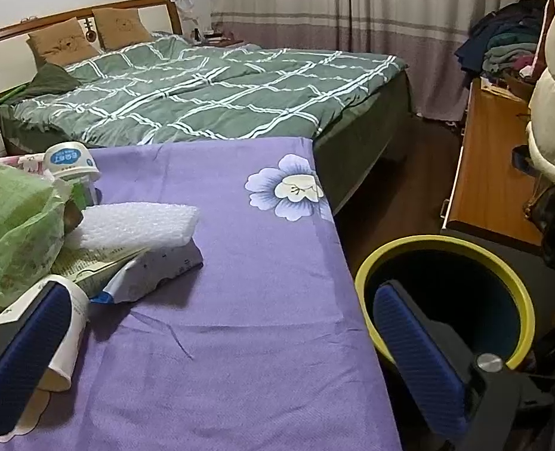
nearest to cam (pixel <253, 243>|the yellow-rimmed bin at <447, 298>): pixel <253, 243>
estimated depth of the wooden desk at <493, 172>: 35.2 in
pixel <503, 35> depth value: 68.2 in
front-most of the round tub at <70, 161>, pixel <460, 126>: the round tub at <70, 161>
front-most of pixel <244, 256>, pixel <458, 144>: pixel <244, 256>
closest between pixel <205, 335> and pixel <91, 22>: pixel <205, 335>
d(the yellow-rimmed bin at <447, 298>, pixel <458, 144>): 95.2 in
